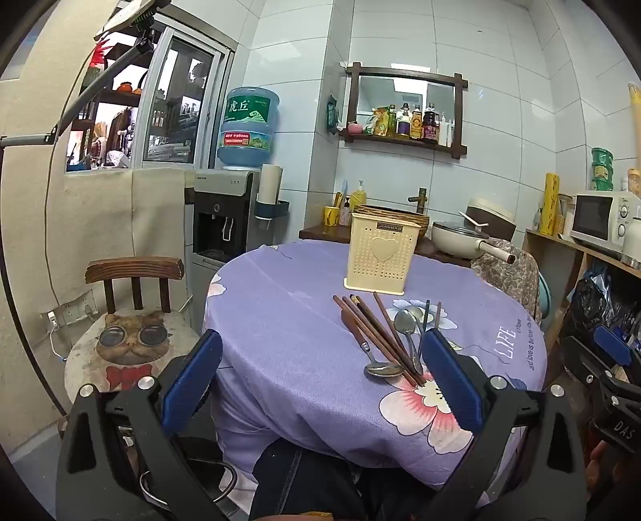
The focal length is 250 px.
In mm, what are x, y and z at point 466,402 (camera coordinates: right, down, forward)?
(50, 49, 63)

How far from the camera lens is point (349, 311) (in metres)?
0.413

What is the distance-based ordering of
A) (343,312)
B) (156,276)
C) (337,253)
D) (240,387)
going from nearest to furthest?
(240,387) → (343,312) → (156,276) → (337,253)

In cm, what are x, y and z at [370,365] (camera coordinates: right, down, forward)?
(6.1, 13.0, 27.9)

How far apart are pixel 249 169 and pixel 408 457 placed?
1112 millimetres

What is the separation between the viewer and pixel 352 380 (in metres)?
0.254

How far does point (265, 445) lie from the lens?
28.9cm

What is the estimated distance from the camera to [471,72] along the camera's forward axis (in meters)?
1.011

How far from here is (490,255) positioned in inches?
31.92

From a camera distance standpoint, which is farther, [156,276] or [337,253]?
[337,253]

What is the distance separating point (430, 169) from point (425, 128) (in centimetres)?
25.5

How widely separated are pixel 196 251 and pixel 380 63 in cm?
160.6

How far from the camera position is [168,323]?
462 millimetres

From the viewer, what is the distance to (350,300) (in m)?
0.469

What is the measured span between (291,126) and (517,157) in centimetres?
137.1

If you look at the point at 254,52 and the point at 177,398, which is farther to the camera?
the point at 254,52

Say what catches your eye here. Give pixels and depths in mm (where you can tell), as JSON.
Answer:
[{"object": "wooden-handled spoon", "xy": [367, 349], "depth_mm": 312}, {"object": "round purple-clothed table", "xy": [289, 321], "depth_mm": 367}, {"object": "cat cushion", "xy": [128, 345], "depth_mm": 352}, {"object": "cream perforated utensil holder", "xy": [381, 253], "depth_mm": 493}, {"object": "water dispenser", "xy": [224, 213]}]

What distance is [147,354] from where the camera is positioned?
34.8 cm
